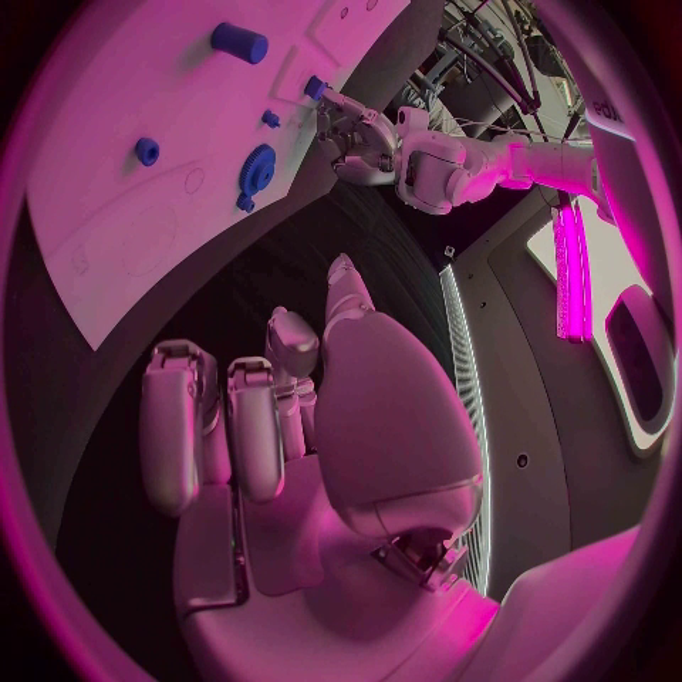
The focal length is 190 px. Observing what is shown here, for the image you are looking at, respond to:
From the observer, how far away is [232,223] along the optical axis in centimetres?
25.4

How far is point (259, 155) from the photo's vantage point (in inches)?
7.19

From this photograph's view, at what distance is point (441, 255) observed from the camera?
97.72 inches

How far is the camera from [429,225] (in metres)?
2.367

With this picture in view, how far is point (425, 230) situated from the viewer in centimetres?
240.4

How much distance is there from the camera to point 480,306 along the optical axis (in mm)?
1770

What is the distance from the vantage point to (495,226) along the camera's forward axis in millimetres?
2061

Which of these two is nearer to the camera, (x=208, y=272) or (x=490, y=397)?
(x=208, y=272)

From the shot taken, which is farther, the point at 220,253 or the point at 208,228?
the point at 220,253

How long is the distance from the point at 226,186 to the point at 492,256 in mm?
2877

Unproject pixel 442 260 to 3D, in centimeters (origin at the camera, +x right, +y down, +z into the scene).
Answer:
(159.9, -95.1, 250.6)

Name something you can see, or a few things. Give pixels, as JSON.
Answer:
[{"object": "dark table", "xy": [384, 229]}]

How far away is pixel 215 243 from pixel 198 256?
3.7cm

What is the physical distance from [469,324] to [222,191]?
2277 millimetres

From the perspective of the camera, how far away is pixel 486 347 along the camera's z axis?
1497 mm

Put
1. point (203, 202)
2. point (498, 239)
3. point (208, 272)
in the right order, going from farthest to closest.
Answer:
point (498, 239) → point (208, 272) → point (203, 202)

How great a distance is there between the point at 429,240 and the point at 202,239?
2.909 m

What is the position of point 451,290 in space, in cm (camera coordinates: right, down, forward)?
(156.3, -53.8, 228.0)
